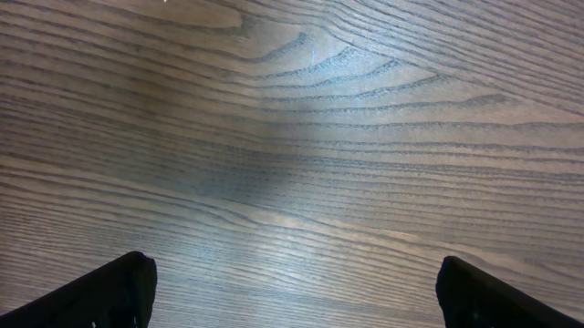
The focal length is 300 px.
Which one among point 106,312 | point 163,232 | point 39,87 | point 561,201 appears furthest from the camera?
point 561,201

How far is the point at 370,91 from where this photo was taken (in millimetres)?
196

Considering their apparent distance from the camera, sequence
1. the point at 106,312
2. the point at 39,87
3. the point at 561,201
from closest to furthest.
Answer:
1. the point at 106,312
2. the point at 39,87
3. the point at 561,201

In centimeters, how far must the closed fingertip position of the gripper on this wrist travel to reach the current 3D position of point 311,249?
14.0

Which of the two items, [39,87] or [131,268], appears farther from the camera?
[39,87]

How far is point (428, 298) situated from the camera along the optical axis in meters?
0.26

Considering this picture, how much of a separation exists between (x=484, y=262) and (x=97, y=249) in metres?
0.31

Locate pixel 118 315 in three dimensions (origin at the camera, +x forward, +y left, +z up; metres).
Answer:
(0.081, 0.049, -0.042)

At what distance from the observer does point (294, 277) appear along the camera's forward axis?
238 millimetres

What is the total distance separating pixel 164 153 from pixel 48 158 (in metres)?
0.07

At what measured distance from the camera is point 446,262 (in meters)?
0.09

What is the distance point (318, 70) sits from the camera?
189mm

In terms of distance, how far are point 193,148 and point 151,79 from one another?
4.9cm

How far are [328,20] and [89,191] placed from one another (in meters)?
0.20

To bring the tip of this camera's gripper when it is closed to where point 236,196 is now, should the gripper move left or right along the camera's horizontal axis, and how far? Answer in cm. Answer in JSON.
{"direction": "left", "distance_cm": 3.9}

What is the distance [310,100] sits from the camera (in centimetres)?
19.5

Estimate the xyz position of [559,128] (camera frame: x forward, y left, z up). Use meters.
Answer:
(0.216, -0.196, 0.027)

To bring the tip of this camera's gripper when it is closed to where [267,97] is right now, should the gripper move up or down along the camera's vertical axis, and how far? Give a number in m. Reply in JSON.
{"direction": "up", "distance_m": 0.078}

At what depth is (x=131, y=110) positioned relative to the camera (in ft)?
0.61

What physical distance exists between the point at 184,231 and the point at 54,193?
90 mm

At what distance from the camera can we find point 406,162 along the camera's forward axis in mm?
214

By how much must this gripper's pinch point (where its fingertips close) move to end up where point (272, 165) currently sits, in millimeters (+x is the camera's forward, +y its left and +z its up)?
(111, 13, 33)

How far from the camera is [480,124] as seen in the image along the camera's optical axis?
21.0 centimetres

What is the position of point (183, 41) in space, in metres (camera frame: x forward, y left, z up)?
(0.177, 0.066, 0.074)

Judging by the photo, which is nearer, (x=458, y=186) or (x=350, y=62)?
(x=350, y=62)

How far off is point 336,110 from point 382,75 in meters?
0.04

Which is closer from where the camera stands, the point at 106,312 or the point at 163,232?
the point at 106,312
